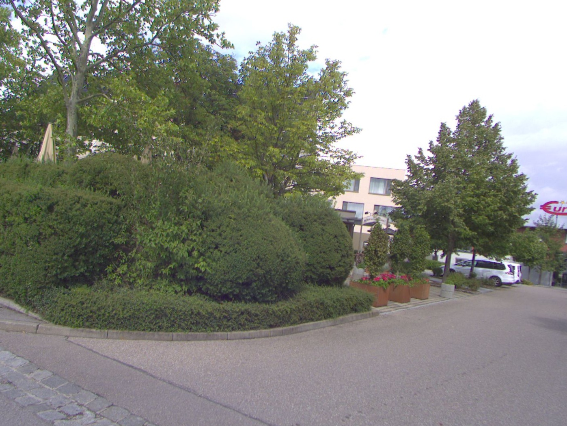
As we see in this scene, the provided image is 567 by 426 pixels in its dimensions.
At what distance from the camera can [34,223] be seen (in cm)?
474

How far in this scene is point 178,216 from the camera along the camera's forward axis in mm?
5567

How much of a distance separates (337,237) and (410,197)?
46.7 ft

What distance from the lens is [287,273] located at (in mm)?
6160

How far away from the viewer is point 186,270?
5358 mm

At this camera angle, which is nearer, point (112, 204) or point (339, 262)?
point (112, 204)

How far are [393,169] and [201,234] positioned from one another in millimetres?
43153

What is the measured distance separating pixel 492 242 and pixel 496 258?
0.92 meters

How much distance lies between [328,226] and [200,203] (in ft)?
10.4

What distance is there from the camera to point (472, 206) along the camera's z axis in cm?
1959

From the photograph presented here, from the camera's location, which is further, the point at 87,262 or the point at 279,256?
the point at 279,256

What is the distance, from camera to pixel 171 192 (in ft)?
17.9

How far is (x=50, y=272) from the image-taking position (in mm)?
4661

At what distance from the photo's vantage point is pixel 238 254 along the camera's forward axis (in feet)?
17.7

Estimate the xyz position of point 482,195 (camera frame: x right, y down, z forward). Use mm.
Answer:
(9002, -720, 18994)

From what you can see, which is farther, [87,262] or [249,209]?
[249,209]

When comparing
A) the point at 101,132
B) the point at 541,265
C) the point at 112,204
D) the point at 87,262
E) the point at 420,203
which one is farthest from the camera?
the point at 541,265

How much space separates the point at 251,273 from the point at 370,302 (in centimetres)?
417

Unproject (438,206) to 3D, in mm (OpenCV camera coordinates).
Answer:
(7095, -261, 19137)

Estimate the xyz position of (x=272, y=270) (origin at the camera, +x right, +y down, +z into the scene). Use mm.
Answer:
(-173, 810, 5774)

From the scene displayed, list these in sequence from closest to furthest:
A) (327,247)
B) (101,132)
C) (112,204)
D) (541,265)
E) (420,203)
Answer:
(112,204) → (327,247) → (101,132) → (420,203) → (541,265)

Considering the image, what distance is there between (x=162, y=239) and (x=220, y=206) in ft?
3.15

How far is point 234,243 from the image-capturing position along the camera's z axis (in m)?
5.38
